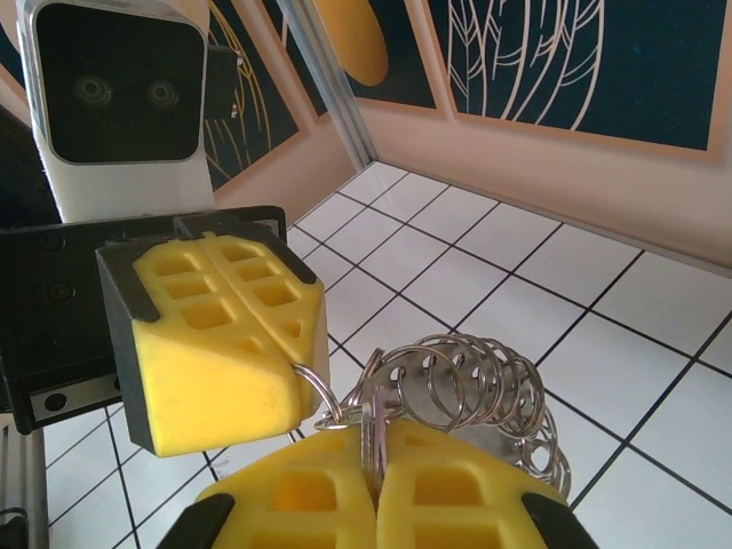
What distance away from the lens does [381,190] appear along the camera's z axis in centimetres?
77.4

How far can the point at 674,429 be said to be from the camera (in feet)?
1.17

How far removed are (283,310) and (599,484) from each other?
0.35m

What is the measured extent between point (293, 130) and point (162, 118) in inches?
27.60

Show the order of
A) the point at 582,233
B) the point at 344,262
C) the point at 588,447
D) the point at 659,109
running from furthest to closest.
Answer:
the point at 344,262 > the point at 582,233 > the point at 659,109 > the point at 588,447

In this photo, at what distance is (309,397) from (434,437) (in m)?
0.03

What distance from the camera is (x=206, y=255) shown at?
0.13 meters

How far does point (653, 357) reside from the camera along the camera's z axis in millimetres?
403

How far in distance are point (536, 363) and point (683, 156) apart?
23.4 centimetres

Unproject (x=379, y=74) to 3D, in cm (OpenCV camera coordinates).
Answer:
(2.1, -31.9, 70.2)

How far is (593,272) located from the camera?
0.49 metres

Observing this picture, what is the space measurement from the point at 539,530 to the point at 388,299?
1.740 ft

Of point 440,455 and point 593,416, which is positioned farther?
point 593,416

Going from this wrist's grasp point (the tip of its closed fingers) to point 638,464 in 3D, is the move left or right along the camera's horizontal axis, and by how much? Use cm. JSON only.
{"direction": "right", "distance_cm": 21.2}

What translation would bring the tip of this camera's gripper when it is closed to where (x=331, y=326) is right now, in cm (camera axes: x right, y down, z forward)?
(-4.7, 2.7, 49.8)

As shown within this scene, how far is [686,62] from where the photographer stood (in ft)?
1.19

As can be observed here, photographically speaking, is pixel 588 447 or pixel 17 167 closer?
pixel 17 167

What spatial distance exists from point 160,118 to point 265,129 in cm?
67.8

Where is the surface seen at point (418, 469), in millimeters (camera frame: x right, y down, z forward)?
(8, 30, 70)

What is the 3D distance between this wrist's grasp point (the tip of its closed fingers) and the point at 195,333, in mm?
46

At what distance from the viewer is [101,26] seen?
118 millimetres

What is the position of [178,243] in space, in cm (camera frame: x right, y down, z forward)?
(-5.5, -1.1, 13.2)

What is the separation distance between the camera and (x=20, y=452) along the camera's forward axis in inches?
25.78

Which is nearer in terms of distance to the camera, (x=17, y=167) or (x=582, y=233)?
(x=17, y=167)

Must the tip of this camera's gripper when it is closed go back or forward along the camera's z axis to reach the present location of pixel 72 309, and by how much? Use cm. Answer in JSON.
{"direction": "forward", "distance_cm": 4.5}

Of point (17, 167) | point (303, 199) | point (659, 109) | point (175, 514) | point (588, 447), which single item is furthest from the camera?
point (303, 199)

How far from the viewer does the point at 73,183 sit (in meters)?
0.14
